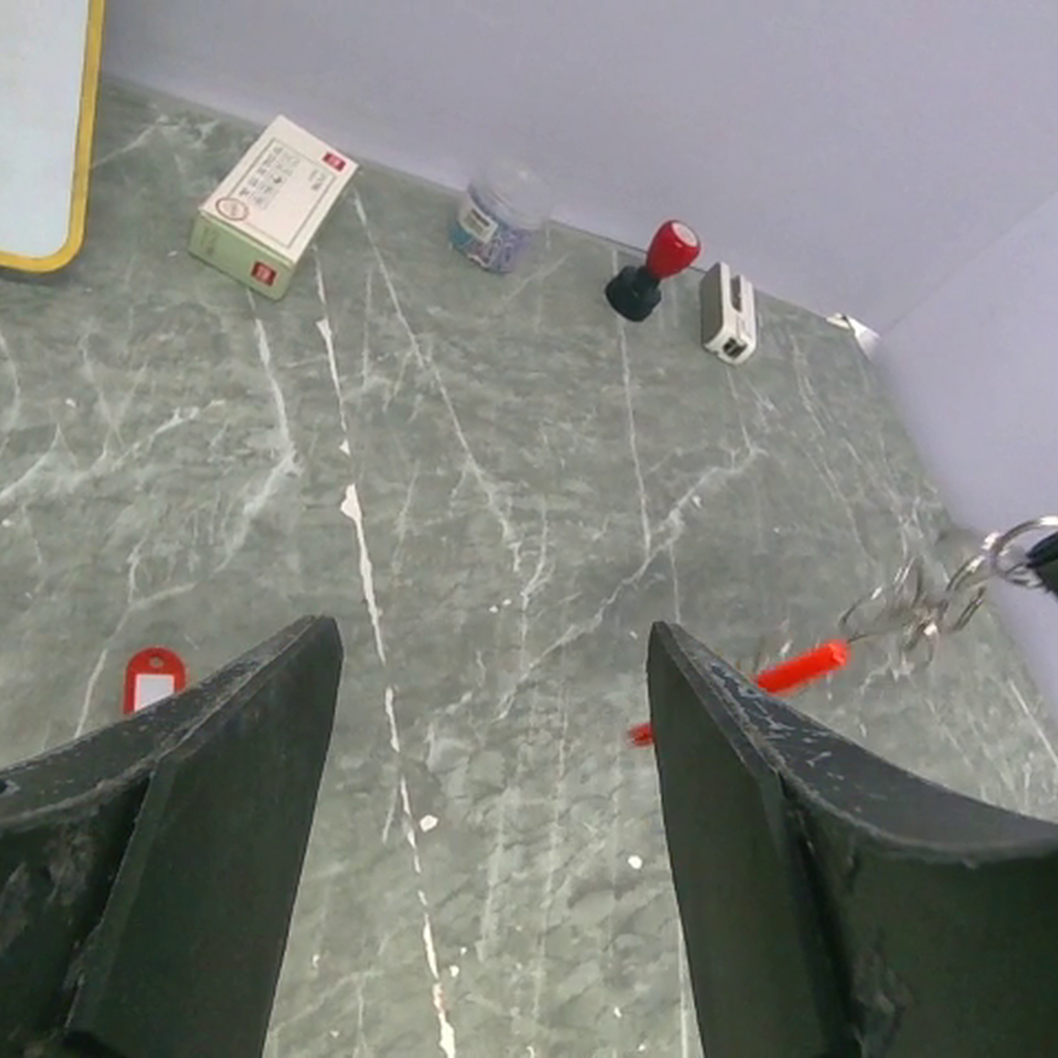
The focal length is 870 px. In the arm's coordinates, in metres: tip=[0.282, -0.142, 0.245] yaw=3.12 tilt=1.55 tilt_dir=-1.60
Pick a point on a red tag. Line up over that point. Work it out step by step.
Red tag: at (155, 671)
Going straight down, the gripper lands at: (194, 933)
Error right in the picture ≈ -0.040 m
Error up in the picture ≈ 0.093 m
Picture right, in the arm's axes = (cos(yaw), sin(yaw)) = (cos(3.12), sin(3.12)) = (-1.000, 0.022)
Picture up, in the arm's axes = (-sin(yaw), cos(yaw)) = (-0.022, -1.000)
Move = error right · picture right + error up · picture up = -0.040 · (-1.000, 0.022) + 0.093 · (-0.022, -1.000) = (0.038, -0.094) m
Goal = tip + move = (0.282, -0.142) + (0.038, -0.094) = (0.320, -0.236) m
Length of the move = √(0.038² + (-0.094)²) = 0.101 m
Lined up before moving (within 0.02 m)? 0.101 ≥ 0.02, so no
